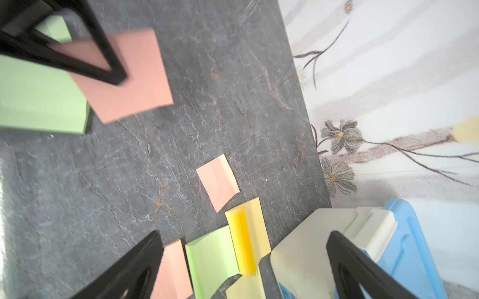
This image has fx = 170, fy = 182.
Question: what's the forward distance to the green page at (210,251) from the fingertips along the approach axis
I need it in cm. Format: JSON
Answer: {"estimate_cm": 11.4}

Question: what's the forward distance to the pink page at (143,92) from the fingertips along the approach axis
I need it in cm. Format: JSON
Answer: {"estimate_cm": 13.5}

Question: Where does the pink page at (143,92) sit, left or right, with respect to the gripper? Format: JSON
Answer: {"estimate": "left"}

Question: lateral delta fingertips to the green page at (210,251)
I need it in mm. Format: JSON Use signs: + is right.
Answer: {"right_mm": -57}

